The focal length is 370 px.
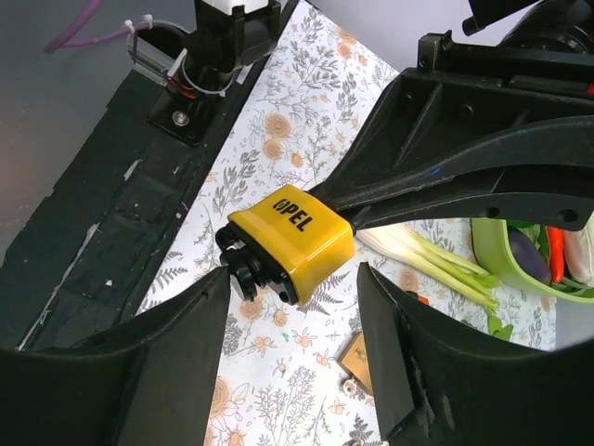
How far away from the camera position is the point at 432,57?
176 millimetres

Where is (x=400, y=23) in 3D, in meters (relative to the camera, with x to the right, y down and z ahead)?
(0.185, -0.364, 0.647)

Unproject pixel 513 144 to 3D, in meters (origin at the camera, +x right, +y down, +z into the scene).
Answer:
(0.088, -0.034, 0.147)

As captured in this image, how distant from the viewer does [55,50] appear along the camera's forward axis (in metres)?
0.41

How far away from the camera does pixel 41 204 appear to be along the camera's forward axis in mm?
365

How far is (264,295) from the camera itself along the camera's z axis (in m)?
0.45

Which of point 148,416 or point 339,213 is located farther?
point 339,213

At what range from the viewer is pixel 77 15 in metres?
0.44

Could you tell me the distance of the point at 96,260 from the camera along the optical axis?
1.233 ft

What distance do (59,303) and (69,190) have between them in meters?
0.12

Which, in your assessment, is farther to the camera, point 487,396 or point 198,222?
point 198,222

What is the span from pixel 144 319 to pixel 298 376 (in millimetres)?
385

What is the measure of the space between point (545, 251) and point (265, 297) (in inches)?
20.04

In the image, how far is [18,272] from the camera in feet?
1.12

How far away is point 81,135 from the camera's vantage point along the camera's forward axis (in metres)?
0.40

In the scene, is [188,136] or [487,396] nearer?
[487,396]

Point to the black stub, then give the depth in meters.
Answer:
(244, 268), 0.146 meters
